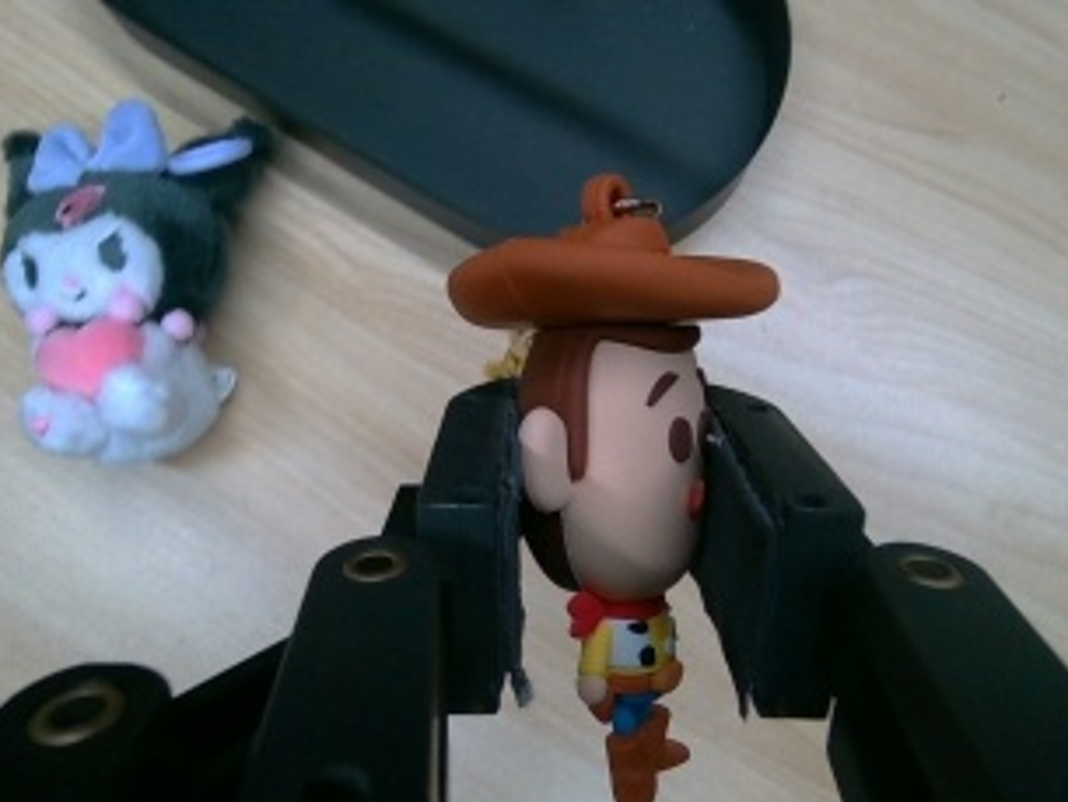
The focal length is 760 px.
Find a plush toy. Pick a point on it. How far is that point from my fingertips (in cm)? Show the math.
Where the fingertips would meet: pixel (605, 464), depth ≈ 11.2 cm
Plush toy: pixel (120, 208), depth ≈ 23.9 cm
Ahead = object depth - fingertip depth = 23.9 - 11.2 = 12.7 cm
Right of the fingertips ≈ -14.3 cm
Down from the fingertips ≈ -7.3 cm
Total distance = sqrt(ahead^2 + right^2 + down^2) = sqrt(12.7^2 + (-14.3)^2 + (-7.3)^2) = 20.5 cm
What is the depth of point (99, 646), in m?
0.269
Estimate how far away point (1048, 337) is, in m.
0.280
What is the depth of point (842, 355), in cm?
28.0
